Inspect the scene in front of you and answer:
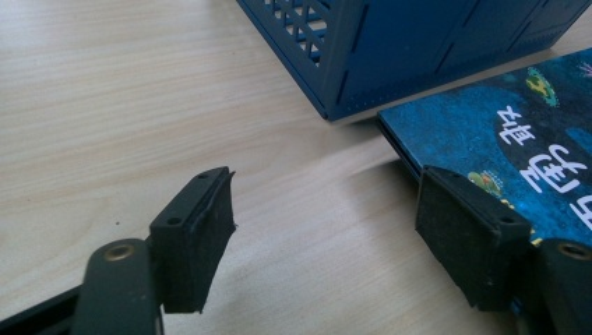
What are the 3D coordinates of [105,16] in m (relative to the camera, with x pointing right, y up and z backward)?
(-0.151, 0.120, -0.237)

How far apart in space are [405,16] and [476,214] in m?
0.12

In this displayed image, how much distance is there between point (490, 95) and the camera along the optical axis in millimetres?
165

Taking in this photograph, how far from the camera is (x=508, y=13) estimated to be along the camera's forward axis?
0.645 feet

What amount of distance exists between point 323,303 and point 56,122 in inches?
7.15

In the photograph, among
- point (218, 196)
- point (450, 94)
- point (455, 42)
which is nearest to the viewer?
point (218, 196)

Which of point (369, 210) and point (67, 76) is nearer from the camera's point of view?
point (369, 210)

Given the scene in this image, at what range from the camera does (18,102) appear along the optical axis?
7.15 inches

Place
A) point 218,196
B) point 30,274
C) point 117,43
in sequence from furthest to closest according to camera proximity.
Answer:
point 117,43
point 30,274
point 218,196

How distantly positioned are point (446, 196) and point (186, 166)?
13.4 centimetres

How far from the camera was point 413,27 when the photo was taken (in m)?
0.16

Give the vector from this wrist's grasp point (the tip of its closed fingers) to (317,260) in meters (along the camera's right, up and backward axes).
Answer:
(0.001, -0.038, -0.034)

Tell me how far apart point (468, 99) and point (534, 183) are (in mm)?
53

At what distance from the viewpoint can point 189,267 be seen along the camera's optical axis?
6.9cm

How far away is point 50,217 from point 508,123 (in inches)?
9.20

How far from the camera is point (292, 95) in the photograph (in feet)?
0.68

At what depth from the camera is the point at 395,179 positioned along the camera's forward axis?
0.18m

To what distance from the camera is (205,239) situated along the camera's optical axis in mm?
77

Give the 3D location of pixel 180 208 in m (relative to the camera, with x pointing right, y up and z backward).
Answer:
(-0.028, -0.010, -0.074)

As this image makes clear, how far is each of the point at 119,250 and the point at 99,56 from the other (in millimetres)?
201

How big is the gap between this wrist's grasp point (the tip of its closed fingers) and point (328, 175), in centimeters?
6.3

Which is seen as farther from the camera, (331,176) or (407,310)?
(331,176)

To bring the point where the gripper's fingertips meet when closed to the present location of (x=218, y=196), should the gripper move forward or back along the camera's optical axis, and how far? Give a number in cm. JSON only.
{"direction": "back", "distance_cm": 2.8}

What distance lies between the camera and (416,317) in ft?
0.45

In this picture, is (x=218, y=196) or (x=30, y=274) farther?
(x=30, y=274)

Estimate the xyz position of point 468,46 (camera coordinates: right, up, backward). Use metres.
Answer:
(0.118, 0.083, -0.207)

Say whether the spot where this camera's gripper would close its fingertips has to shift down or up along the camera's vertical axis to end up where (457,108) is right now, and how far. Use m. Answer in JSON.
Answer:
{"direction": "up", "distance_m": 0.039}
